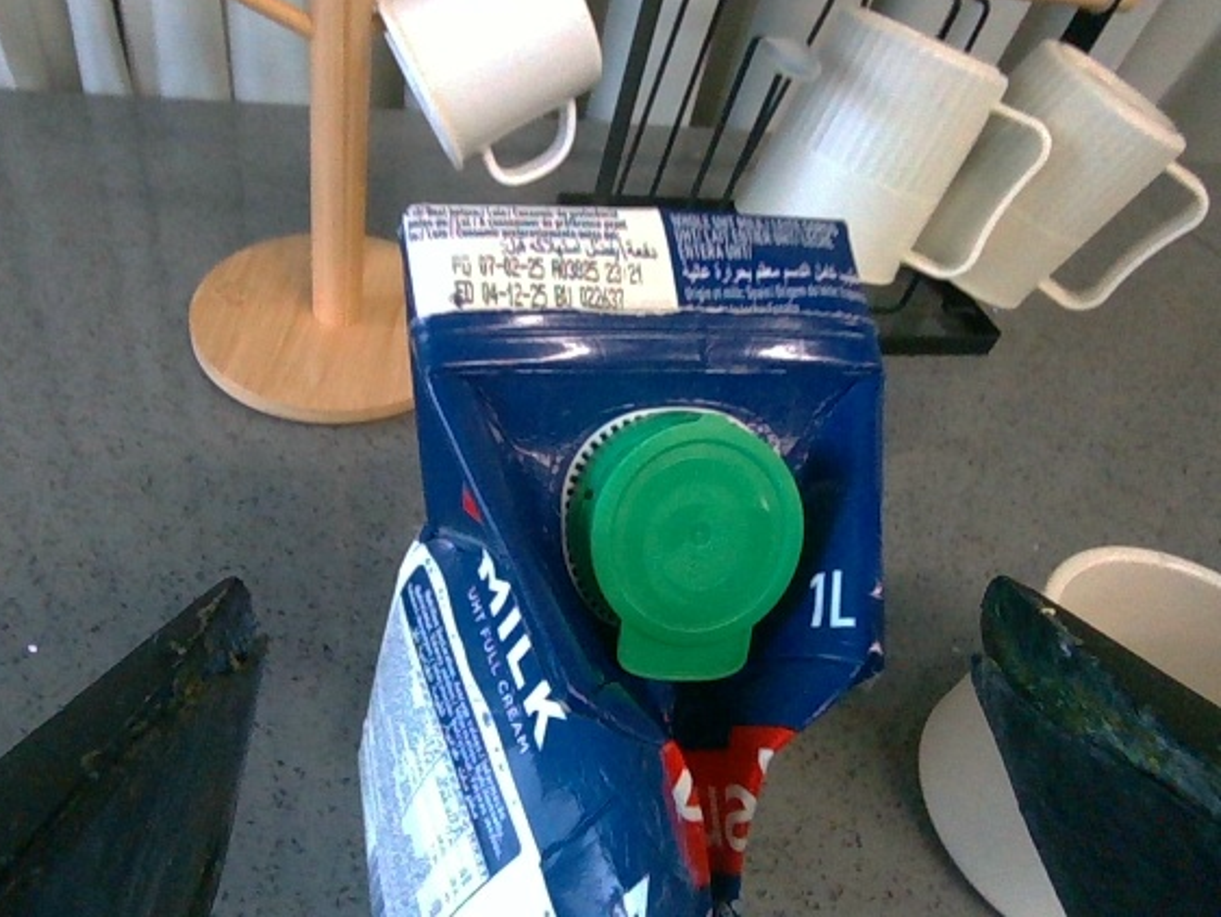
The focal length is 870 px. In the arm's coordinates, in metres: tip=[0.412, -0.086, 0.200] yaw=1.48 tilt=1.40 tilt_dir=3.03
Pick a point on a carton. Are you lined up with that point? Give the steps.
Carton: at (646, 440)
Going straight down, the gripper lands at: (596, 607)
Offset right in the image ≈ 0.005 m
Offset up in the image ≈ 0.014 m
Image right, in the arm's axes = (cos(yaw), sin(yaw)) = (cos(1.48), sin(1.48)) = (0.091, 0.996)
Image up, in the arm's axes = (-sin(yaw), cos(yaw)) = (-0.996, 0.091)
Move = offset right × image right + offset up × image up = 0.005 × (0.091, 0.996) + 0.014 × (-0.996, 0.091) = (-0.013, 0.006) m
New position = tip + move = (0.412, -0.086) + (-0.013, 0.006) = (0.399, -0.080) m
Length of the move = √((-0.013)² + 0.006²) = 0.014 m
Lined up (within 0.02 m)? 0.014 < 0.02, so yes
